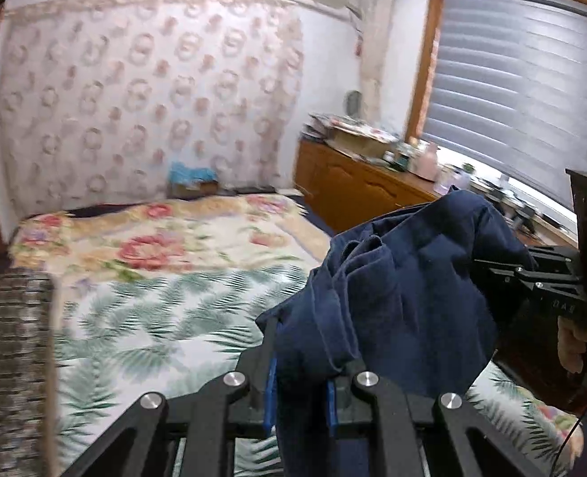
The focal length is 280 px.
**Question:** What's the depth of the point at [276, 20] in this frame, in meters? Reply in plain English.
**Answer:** From the viewpoint of this photo, the point at [276, 20] is 1.564 m away.

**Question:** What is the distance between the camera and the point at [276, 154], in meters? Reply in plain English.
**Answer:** The z-distance from the camera to the point at [276, 154] is 2.140 m.

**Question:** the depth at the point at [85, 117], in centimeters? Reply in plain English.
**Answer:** Relative to the camera, the point at [85, 117] sits at a depth of 125.9 cm.

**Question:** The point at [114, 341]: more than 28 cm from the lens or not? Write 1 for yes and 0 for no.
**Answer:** 1

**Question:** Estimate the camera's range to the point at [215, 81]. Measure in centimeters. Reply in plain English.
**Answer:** The distance from the camera to the point at [215, 81] is 162.8 cm.

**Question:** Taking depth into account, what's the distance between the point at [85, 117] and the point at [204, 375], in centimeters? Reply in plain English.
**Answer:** The direct distance between the point at [85, 117] and the point at [204, 375] works out to 184.9 cm.

